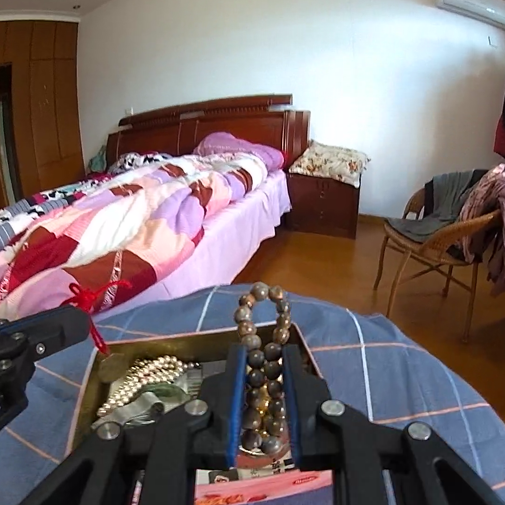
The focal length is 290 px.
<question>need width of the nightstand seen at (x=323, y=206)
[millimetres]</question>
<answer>about 490 mm</answer>
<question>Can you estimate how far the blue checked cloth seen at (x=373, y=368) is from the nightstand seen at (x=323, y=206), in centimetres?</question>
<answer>about 186.5 cm</answer>
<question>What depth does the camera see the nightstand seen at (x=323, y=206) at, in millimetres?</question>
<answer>about 1977 mm</answer>
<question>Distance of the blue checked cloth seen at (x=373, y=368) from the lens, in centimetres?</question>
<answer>about 25.5 cm</answer>
